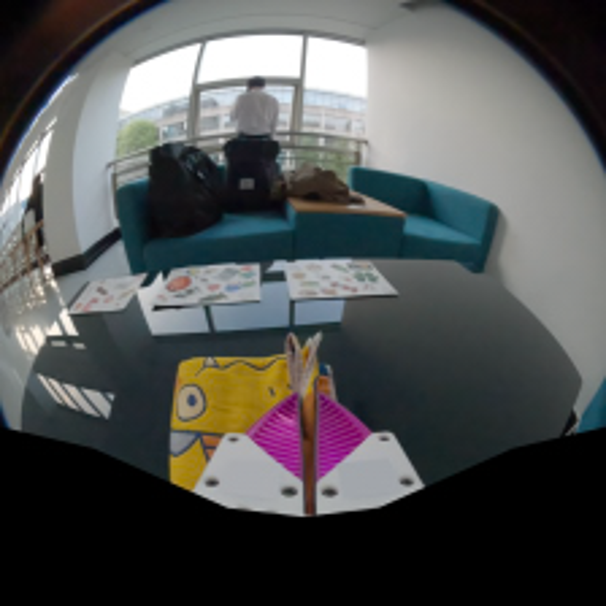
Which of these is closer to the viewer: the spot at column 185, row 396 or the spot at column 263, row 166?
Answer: spot at column 185, row 396
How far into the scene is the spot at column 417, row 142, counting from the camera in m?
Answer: 1.434
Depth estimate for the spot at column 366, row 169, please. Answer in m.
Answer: 1.322
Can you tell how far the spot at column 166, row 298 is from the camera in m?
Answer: 0.390
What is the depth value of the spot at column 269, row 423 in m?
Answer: 0.111
